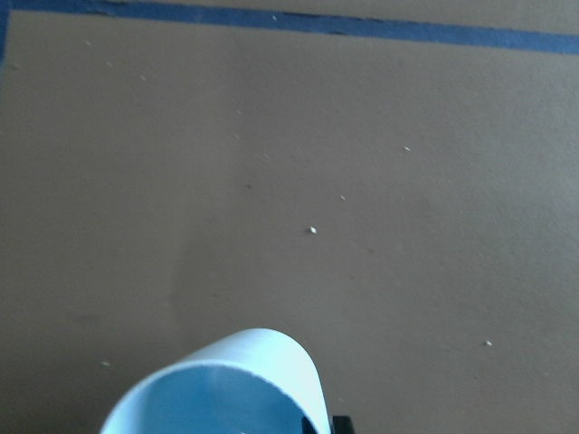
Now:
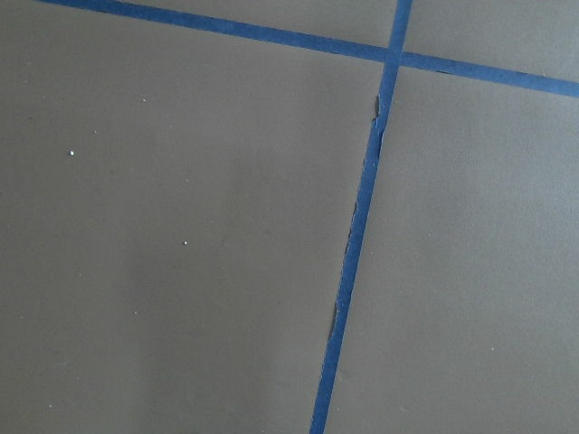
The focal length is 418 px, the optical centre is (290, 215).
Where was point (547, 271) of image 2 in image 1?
out of view
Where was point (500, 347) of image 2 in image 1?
out of view
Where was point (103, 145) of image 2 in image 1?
[355, 215]
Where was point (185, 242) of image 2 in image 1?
[487, 342]
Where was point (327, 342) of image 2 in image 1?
out of view
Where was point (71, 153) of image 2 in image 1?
[312, 230]
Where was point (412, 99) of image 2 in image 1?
out of view
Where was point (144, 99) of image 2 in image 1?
[407, 147]
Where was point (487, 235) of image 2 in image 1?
out of view
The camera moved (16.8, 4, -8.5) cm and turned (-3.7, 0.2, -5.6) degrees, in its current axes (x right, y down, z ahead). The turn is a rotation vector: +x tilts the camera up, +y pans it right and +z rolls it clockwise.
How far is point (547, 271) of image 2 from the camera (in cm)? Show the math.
In image 1: out of view, so can't triangulate
Depth ~ 29.0 cm
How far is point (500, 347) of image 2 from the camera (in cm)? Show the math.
In image 1: out of view, so can't triangulate
Depth ~ 29.3 cm
